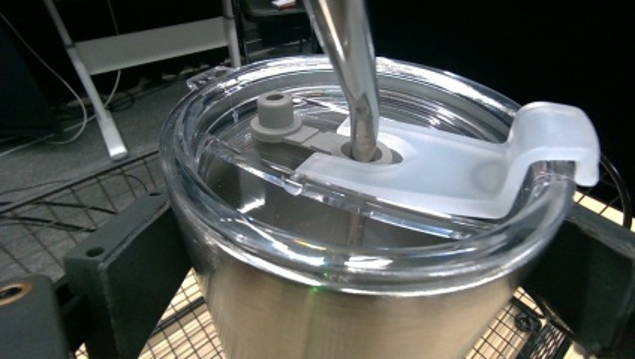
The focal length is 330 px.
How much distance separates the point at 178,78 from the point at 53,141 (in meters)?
0.730

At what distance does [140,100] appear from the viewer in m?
1.748

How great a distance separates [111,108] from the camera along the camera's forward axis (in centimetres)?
167.4

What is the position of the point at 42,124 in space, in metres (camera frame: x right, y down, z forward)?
(-1.153, -0.231, 1.351)

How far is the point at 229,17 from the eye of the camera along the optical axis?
5.485ft

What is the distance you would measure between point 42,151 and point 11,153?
0.127 metres

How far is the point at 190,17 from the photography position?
161.6 cm

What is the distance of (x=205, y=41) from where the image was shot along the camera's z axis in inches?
66.88

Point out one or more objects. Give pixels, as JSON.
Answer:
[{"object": "clear plastic lid", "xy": [225, 150]}, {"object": "small grey plug", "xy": [273, 115]}, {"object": "metal straw", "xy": [348, 68]}]

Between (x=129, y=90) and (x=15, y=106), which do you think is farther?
(x=129, y=90)

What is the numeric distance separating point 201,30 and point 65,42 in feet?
1.930

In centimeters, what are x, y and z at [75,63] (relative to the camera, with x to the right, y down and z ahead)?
(-104.1, -50.1, 138.5)

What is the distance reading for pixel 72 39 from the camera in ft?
4.493

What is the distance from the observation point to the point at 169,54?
64.15 inches

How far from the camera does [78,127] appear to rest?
1555mm

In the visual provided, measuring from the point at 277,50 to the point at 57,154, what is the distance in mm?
1378
